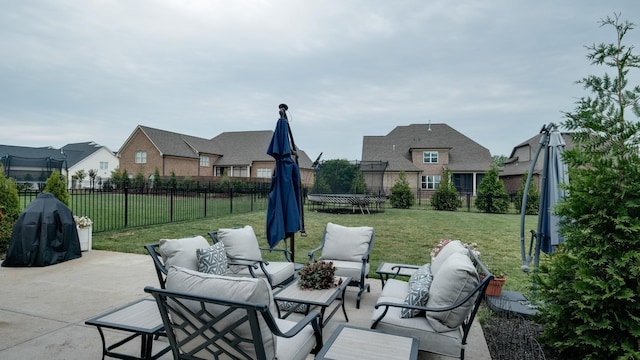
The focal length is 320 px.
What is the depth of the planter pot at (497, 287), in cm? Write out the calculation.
Edge pixels: (486, 294), (505, 278)
Physical size: about 33.7 cm
Size in the image = sqrt((505 - 486)^2 + (294 - 278)^2) = 25 px
Depth = focal length * physical size / size in the image = 320 * 33.7 / 25 = 431.4 cm
